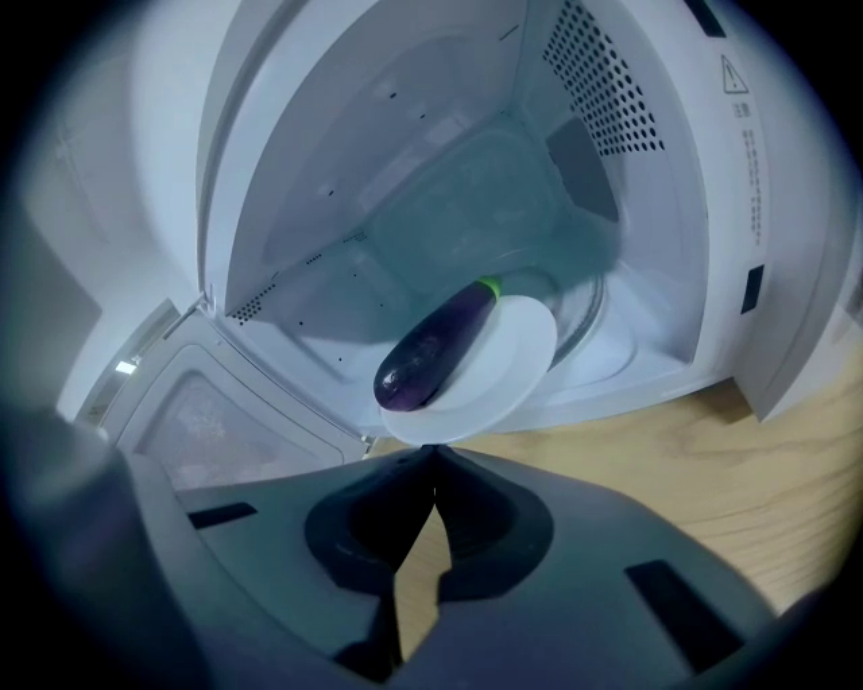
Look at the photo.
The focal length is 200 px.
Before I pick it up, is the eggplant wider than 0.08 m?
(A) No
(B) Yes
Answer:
(A) No
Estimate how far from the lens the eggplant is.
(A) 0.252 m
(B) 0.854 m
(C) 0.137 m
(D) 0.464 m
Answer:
(C) 0.137 m
